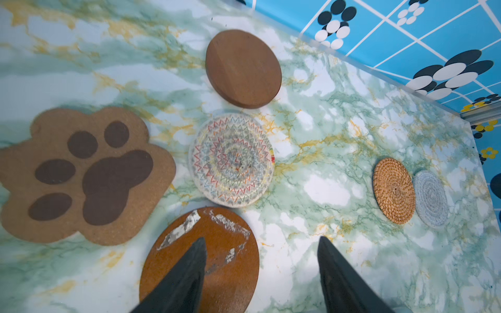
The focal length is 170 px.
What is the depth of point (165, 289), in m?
0.060
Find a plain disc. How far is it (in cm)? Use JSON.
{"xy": [243, 69], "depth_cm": 23.9}
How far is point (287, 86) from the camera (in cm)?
27.8
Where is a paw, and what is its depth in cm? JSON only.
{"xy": [81, 176], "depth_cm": 15.2}
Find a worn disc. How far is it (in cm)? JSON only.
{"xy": [232, 279], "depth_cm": 17.6}
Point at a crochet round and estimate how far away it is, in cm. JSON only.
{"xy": [231, 159], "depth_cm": 20.7}
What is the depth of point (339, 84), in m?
0.329
